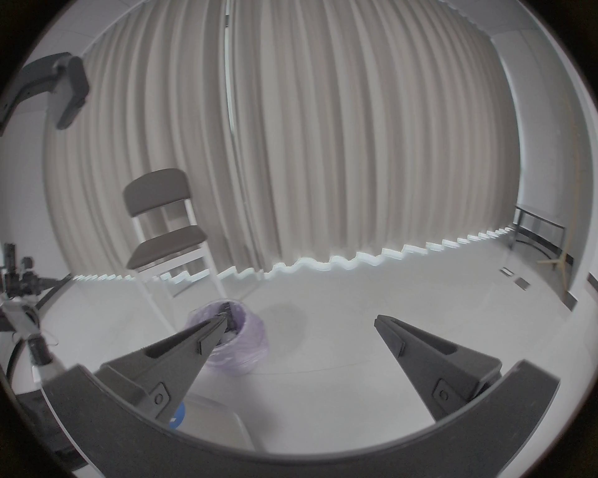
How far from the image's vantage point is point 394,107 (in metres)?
0.60

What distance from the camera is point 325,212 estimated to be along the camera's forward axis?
3.176 ft

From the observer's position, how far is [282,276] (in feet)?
3.68

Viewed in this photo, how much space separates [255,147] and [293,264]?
2.634 ft

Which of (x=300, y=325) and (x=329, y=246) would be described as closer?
(x=300, y=325)

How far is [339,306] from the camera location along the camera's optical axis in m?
0.78

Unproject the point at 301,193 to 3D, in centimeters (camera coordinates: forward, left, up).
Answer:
(92.7, -1.7, 28.0)

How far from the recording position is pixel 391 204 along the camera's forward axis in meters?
0.85

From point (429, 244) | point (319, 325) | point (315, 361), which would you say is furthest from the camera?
point (429, 244)

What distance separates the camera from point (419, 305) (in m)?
0.63

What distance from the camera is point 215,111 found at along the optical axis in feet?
2.47

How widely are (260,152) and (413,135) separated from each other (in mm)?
835

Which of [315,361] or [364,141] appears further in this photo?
[364,141]

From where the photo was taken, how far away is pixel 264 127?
739 millimetres

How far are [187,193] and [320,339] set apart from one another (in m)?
1.04

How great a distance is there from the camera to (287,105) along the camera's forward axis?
70.9 cm

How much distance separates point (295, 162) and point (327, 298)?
0.78 meters

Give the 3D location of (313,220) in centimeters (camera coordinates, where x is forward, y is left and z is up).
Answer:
(99.9, -9.3, 12.9)

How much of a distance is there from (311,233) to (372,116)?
770mm

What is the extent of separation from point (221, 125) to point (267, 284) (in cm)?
106.3

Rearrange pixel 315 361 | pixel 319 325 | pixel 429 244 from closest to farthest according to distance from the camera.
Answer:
pixel 315 361 < pixel 319 325 < pixel 429 244

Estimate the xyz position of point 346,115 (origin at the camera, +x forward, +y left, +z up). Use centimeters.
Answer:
(65.8, -23.9, 62.4)
